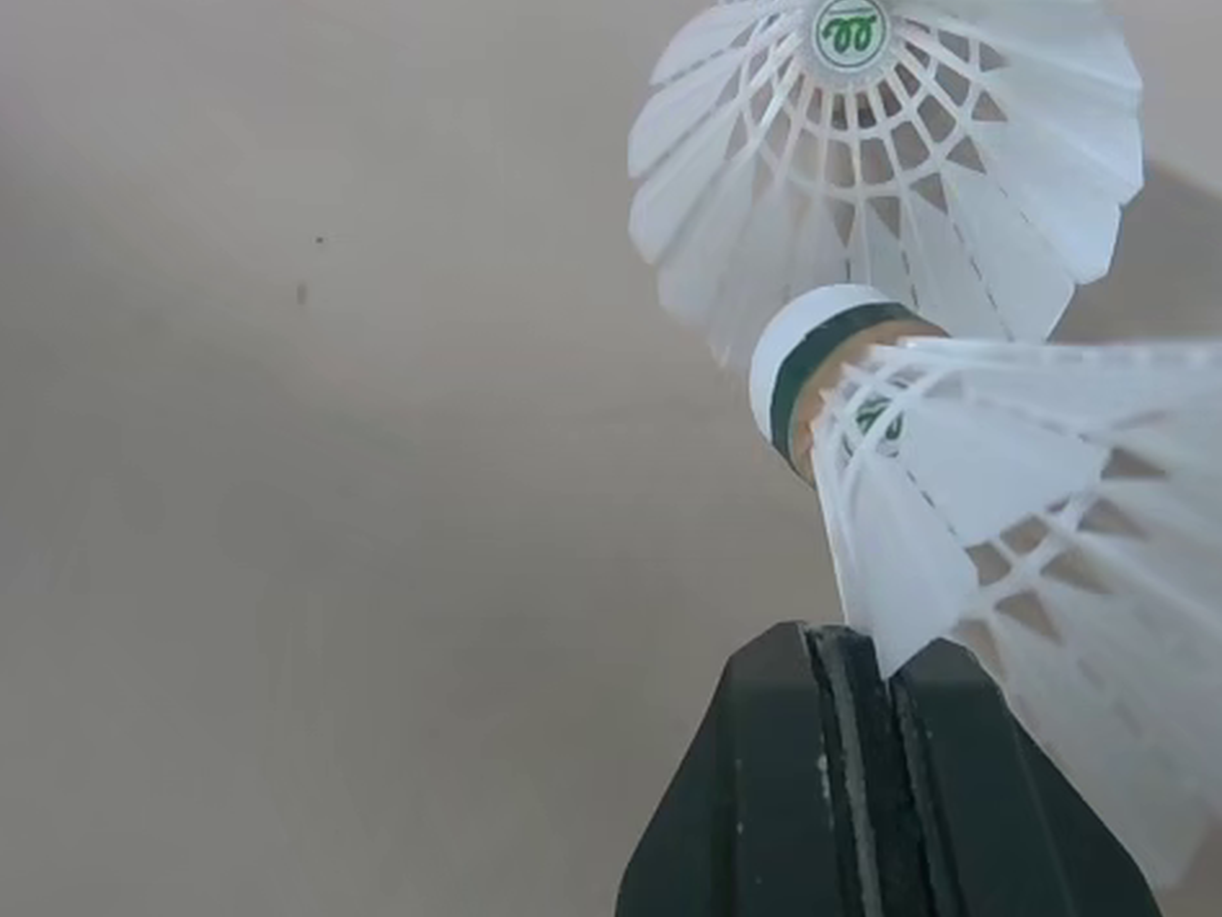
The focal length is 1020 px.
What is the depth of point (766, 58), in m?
0.159
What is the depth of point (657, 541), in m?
0.147
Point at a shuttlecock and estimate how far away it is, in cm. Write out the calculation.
Pixel: (897, 112)
Edges: (630, 163), (1137, 118)
Apparent size = √((1137 − 630)² + (163 − 118)²) = 509 px
True size ≈ 7.7 cm
Depth = focal length × true size ÷ apparent size = 1020 × 7.7 ÷ 509 = 15.4 cm
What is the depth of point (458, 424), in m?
0.159
